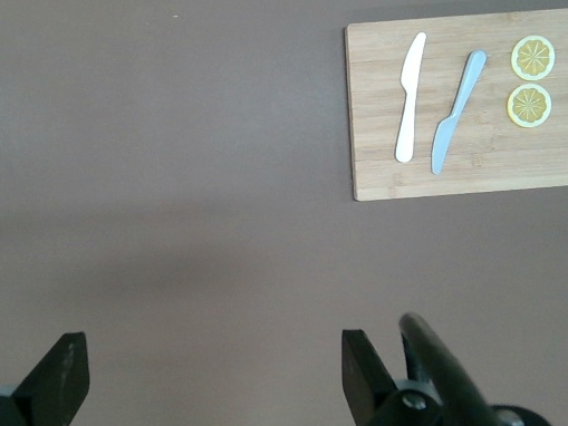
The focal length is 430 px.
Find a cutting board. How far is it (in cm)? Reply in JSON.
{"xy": [497, 155], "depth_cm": 58.9}
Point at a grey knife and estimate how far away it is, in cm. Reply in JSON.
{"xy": [477, 60], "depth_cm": 57.6}
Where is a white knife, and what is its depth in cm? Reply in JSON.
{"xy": [412, 64], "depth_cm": 57.8}
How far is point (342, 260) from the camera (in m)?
0.609
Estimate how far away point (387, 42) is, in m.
0.577
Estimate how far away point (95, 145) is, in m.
0.597
